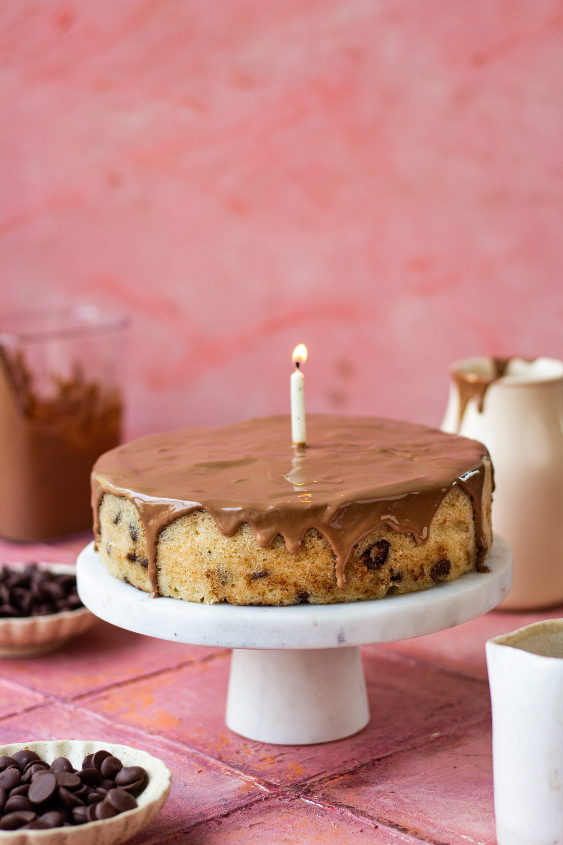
Question: Longest side of the white marble cake stand — how long?
A. 202mm
B. 384mm
C. 56mm
D. 106mm
Answer: A

Question: How long is the round cake @ (291, 512)?
A. 458mm
B. 196mm
C. 299mm
D. 128mm
Answer: B

Question: What's the minimum gripper opening that fits around the white candle @ (298, 397)?
Answer: 7mm

Question: distance between the round cake @ (291, 512) and the white candle @ (298, 397)?
A. 103mm
B. 187mm
C. 339mm
Answer: A

Question: Estimate the distance between the camera and the white candle @ (298, 397).
A. 153mm
B. 444mm
C. 758mm
D. 261mm
Answer: C

